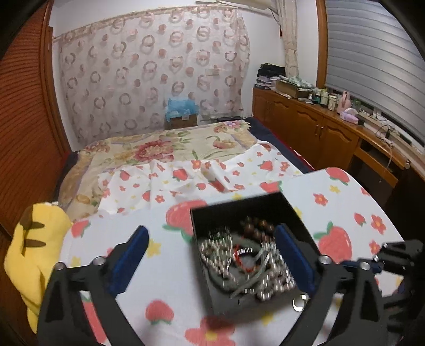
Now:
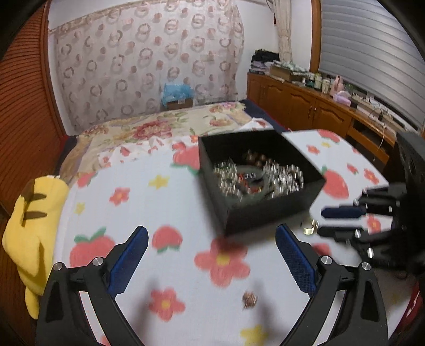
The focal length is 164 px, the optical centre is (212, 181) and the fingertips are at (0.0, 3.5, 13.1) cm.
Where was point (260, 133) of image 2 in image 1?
[259, 199]
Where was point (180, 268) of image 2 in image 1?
[172, 340]
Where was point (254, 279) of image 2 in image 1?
out of view
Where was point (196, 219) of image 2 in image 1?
[188, 296]
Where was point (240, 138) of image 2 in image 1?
[238, 205]
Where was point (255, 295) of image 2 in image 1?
out of view
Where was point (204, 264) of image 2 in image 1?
[193, 339]
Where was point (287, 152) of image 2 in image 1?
[289, 220]
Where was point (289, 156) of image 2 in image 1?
[291, 223]
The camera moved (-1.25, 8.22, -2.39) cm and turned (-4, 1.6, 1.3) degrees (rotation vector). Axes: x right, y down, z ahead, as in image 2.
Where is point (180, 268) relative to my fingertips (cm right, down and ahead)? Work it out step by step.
Same point in image 1: (172, 340)
Lens distortion: too large to triangulate
Estimated depth: about 14.8 cm
Right of the camera: about -3.3 cm
Down from the camera: about 8.9 cm
Offset = (right, down, depth) - fingertips = (-3.3, 8.9, 14.8) - (0.0, 3.5, 13.1) = (-3.3, 5.4, 1.7) cm
Between the fingers? no
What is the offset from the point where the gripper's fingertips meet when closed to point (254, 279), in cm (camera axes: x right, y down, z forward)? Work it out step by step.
Same point in image 1: out of view, so can't triangulate
Estimated depth: about 13.9 cm
Right of the camera: about 4.3 cm
Down from the camera: about 9.8 cm
Offset = (right, down, depth) - fingertips = (4.3, 9.8, 13.9) - (0.0, 3.5, 13.1) = (4.3, 6.3, 0.8) cm
Between the fingers? no
